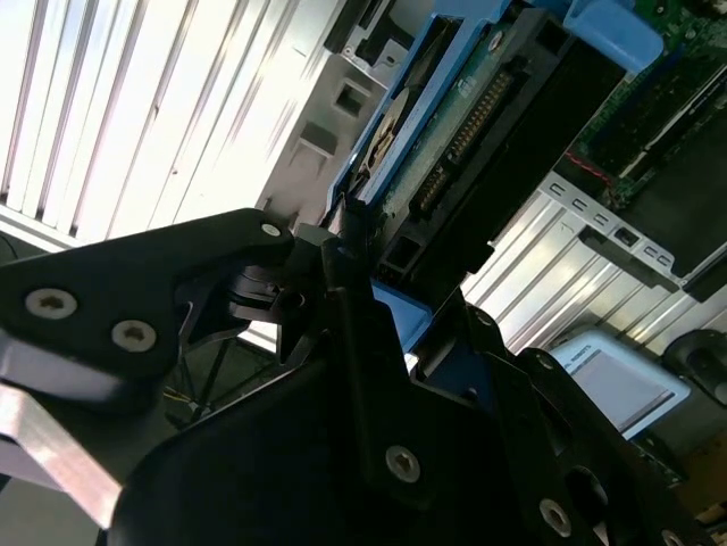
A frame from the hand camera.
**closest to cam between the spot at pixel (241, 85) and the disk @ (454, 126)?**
The disk @ (454, 126) is in front.

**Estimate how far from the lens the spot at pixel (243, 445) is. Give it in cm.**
I'd estimate 6.6 centimeters.

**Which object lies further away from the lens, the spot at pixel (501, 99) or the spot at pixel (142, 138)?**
I think the spot at pixel (142, 138).

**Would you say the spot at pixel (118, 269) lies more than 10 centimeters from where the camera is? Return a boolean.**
False

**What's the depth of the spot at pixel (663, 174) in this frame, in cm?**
About 46.1 centimeters from the camera.

